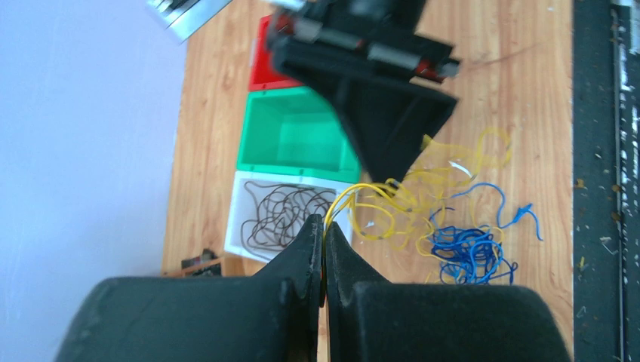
the spot at pixel (616, 224) ↔ the spot at pixel (175, 130) distance (cm): 75.3
the spot at pixel (423, 265) depth (from camera) (cm): 40.4
viewer distance to the spot at pixel (200, 81) (cm): 69.6
point-to-point distance the spot at pixel (423, 265)–the spot at pixel (200, 81) (cm): 58.5
the spot at pixel (175, 130) observed depth (cm): 71.8
lens-to-spot at pixel (207, 242) distance (cm): 62.1
